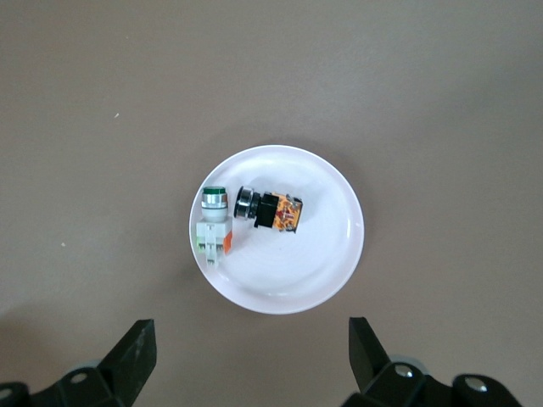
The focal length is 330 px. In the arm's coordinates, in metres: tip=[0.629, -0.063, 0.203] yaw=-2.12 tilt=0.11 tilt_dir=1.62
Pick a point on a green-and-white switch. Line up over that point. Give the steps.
Green-and-white switch: pixel (211, 227)
Spot straight below the gripper: (276, 233)
Gap right in the picture ≈ -0.066 m
Gap up in the picture ≈ 0.006 m
Picture right, in the arm's axes = (cos(yaw), sin(yaw)) = (cos(-2.12), sin(-2.12)) = (-0.522, -0.853)
Picture up, in the arm's axes = (-sin(yaw), cos(yaw)) = (0.853, -0.522)
Move = gap right * picture right + gap up * picture up = -0.066 * (-0.522, -0.853) + 0.006 * (0.853, -0.522) = (0.040, 0.053) m
Target = tip + move = (0.629, -0.063) + (0.040, 0.053) = (0.669, -0.010) m
Length of the move = sqrt(0.040^2 + 0.053^2) = 0.066 m
Lined up before the move (within 0.02 m)? 0.066 >= 0.02, so no
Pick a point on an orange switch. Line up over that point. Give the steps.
Orange switch: pixel (271, 212)
Spot straight below the gripper: (276, 233)
Gap right in the picture ≈ -0.005 m
Gap up in the picture ≈ 0.022 m
Picture right, in the arm's axes = (cos(yaw), sin(yaw)) = (cos(-2.12), sin(-2.12)) = (-0.522, -0.853)
Picture up, in the arm's axes = (-sin(yaw), cos(yaw)) = (0.853, -0.522)
Move = gap right * picture right + gap up * picture up = -0.005 * (-0.522, -0.853) + 0.022 * (0.853, -0.522) = (0.021, -0.007) m
Target = tip + move = (0.629, -0.063) + (0.021, -0.007) = (0.650, -0.070) m
Length of the move = sqrt(0.021^2 + (-0.007)^2) = 0.022 m
Lined up before the move (within 0.02 m)? 0.022 >= 0.02, so no
